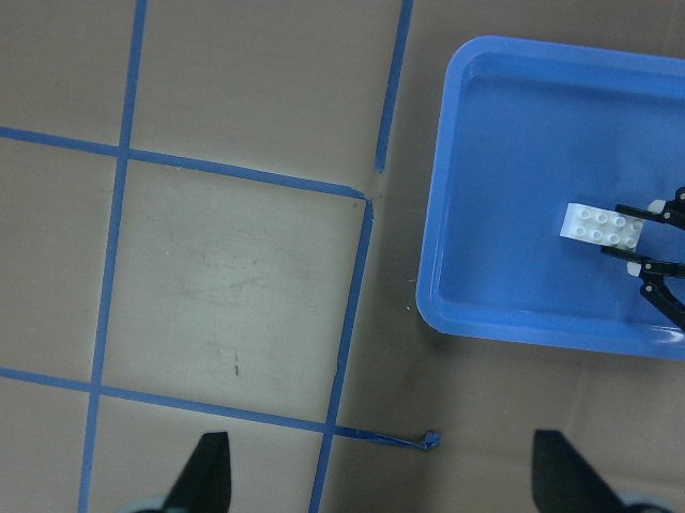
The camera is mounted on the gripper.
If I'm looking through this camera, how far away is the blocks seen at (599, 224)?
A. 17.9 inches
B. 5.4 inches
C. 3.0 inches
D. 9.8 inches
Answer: A
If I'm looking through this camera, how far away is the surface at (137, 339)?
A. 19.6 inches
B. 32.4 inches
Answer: A
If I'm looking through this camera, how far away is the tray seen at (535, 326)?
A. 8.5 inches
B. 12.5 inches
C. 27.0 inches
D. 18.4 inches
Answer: D
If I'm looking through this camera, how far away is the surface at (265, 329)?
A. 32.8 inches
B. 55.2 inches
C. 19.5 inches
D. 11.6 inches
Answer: C
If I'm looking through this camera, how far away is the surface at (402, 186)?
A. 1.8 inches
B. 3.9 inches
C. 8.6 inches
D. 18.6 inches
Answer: D
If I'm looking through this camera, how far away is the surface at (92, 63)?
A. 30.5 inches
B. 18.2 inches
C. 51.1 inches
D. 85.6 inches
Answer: B
